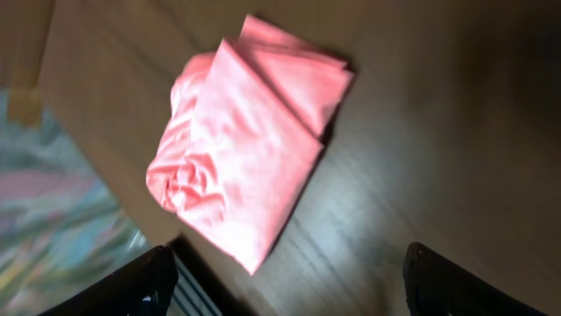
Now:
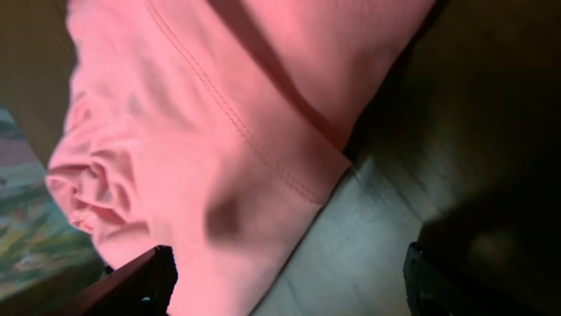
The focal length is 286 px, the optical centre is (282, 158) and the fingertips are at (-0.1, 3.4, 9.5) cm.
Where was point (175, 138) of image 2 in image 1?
[246, 143]
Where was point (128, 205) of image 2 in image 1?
[206, 184]
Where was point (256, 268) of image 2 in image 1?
[282, 202]
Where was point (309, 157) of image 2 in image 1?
[305, 146]
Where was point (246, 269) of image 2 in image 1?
[276, 205]
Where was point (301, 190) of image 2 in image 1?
[302, 161]
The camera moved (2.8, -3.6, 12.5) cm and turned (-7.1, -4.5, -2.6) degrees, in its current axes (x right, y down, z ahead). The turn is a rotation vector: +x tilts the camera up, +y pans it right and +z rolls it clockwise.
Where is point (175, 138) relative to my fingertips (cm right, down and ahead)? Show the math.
Match in image 1: (246, 143)
Lens distortion: small
Without the rotation = (246, 143) rotated by (7.1, 4.5, 2.6) degrees = (270, 106)
Disparity in x = 270 − 175 = 95 px
Pixels from centre = 270 − 282 = -12 px
Depth = (focal length × move right − pixels from centre × move ahead) ÷ disparity = (286 × 2.8 − (-12) × 12.5) ÷ 95 = (800.8 − (-150)) ÷ 95 = 950.8 ÷ 95 = 10.0 cm
Right of the camera = (x − centre x) × depth ÷ focal length = (175 − 282) × 10.0 ÷ 286 = -3.7 cm
Down from the camera = (y − centre y) × depth ÷ focal length = (138 − 158) × 10.0 ÷ 286 = -0.7 cm
From the fingertips = (right, down, depth) − fingertips = (-3.7, -0.7, 10.0) − (-0.1, 3.4, 9.5) = (-3.6, -4.1, 0.5) cm
If I closed now, would that point be between the fingertips? no
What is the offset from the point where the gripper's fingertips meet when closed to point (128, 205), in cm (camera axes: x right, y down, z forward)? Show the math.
Match in image 1: (206, 184)
Lens distortion: small
Without the rotation = (206, 184) rotated by (7.1, 4.5, 2.6) degrees = (230, 145)
Disparity in x = 230 − 128 = 102 px
Pixels from centre = 230 − 282 = -52 px
Depth = (focal length × move right − pixels from centre × move ahead) ÷ disparity = (286 × 2.8 − (-52) × 12.5) ÷ 102 = (800.8 − (-650)) ÷ 102 = 1450.8 ÷ 102 = 14.2 cm
Right of the camera ≈ -7.8 cm
Down from the camera ≈ 2.4 cm
From the fingertips = (right, down, depth) − fingertips = (-7.8, 2.4, 14.2) − (-0.1, 3.4, 9.5) = (-7.7, -1.0, 4.7) cm
If I closed now, would that point be between the fingertips? no
